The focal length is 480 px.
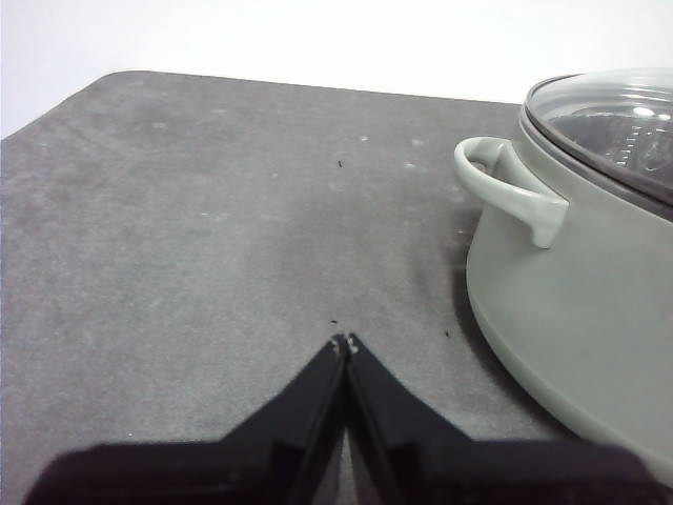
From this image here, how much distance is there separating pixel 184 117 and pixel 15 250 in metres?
0.295

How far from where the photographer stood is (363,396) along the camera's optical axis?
0.094m

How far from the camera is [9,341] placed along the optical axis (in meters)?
0.273

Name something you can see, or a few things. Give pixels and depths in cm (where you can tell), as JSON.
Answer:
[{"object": "steamer", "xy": [589, 317], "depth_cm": 20.5}, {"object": "glass lid", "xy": [610, 120]}]

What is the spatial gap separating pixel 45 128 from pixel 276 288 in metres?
0.374

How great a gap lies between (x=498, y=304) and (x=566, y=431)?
2.94 inches

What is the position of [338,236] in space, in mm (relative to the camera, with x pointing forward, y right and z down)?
(391, -5, -14)

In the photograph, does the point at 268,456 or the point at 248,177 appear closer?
the point at 268,456

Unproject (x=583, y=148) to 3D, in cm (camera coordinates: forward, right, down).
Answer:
(20.6, 10.2, -4.5)

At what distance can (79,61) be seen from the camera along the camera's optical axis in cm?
71.1

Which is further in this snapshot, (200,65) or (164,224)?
(200,65)

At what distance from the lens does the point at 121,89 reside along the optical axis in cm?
65.1

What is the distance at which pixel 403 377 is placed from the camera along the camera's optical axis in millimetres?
275

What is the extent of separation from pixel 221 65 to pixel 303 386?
718 mm

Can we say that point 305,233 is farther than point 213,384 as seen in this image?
Yes

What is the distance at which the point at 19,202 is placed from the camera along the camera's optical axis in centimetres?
39.4

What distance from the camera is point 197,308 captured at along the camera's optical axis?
0.307 m

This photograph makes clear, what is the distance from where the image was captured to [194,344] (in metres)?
0.282
